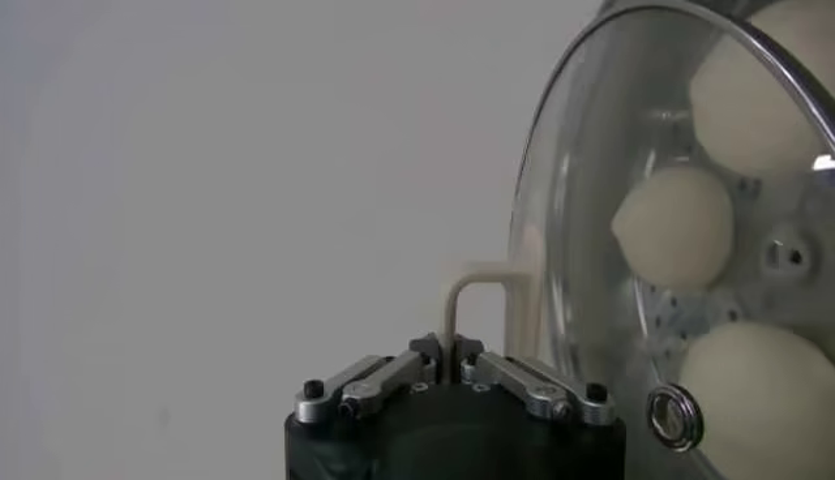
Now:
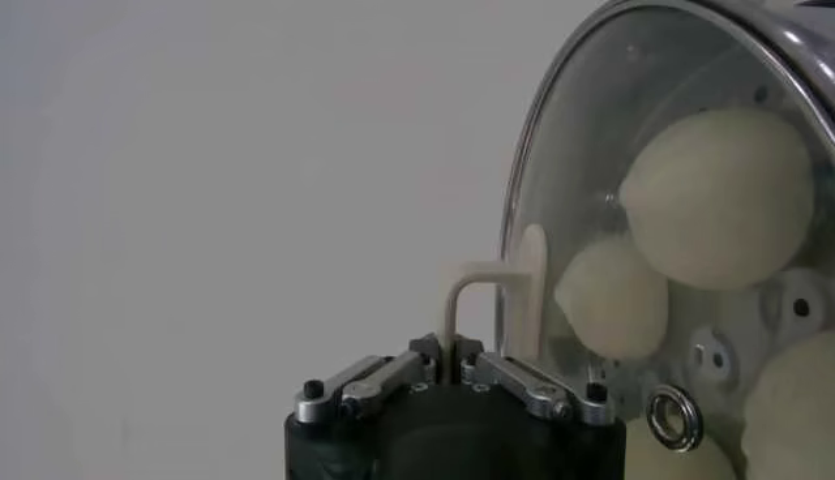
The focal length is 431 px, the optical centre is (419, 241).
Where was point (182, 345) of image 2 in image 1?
[222, 326]
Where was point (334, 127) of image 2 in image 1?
[376, 108]
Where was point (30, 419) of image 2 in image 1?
[73, 402]
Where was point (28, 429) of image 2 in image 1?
[70, 412]
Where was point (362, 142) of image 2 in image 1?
[402, 122]
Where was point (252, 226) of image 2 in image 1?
[295, 205]
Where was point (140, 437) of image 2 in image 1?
[178, 422]
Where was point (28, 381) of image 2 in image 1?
[73, 363]
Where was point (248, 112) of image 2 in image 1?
[294, 96]
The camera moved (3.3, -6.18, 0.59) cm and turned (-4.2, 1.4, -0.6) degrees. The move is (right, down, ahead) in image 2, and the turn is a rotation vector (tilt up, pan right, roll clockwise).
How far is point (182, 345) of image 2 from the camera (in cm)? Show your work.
In image 1: (222, 326)
Lens distortion: small
Without the rotation = (222, 326) rotated by (4.2, -1.4, 0.6) degrees = (211, 292)
Disparity in y = 292 - 345 = -53 px
Pixels from centre = 292 - 241 = 51 px
Depth = (focal length · move down - pixels from centre · move ahead) / disparity = (431 · (-6.18) - 51 · 0.59) / (-53) = (-2663.58 - 30.09) / (-53) = -2693.67 / (-53) = 50.8 cm
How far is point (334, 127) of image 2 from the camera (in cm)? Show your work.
In image 1: (376, 108)
Lens distortion: small
Without the rotation = (376, 108) rotated by (4.2, -1.4, 0.6) degrees = (366, 72)
Disparity in y = 72 - 127 = -55 px
Pixels from centre = 72 - 241 = -169 px
Depth = (focal length · move down - pixels from centre · move ahead) / disparity = (431 · (-6.18) - (-169) · 0.59) / (-55) = (-2663.58 - (-99.71)) / (-55) = -2563.87 / (-55) = 46.6 cm
